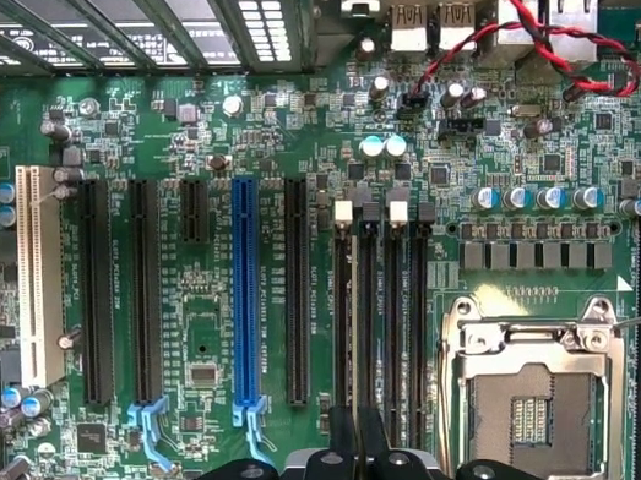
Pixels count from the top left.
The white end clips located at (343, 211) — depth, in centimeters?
17.9 cm
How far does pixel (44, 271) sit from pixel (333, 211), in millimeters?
116 mm
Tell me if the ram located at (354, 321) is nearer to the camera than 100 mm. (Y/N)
N
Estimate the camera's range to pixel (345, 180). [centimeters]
19.7 cm
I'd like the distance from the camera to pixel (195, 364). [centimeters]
19.9 cm
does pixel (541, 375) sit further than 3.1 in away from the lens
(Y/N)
Y
